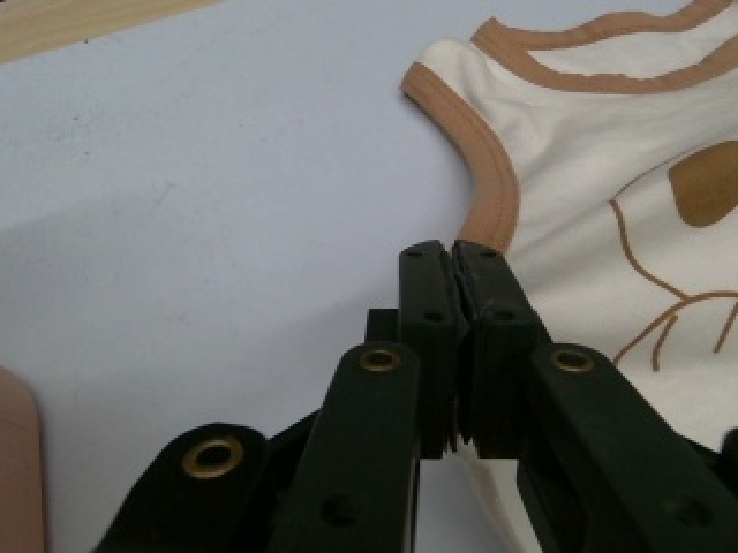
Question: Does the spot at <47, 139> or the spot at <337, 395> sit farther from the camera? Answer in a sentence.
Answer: The spot at <47, 139> lies farther out.

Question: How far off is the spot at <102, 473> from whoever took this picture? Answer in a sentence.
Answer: The depth is 13.6 centimetres.

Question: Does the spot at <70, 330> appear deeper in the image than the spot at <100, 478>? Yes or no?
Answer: Yes

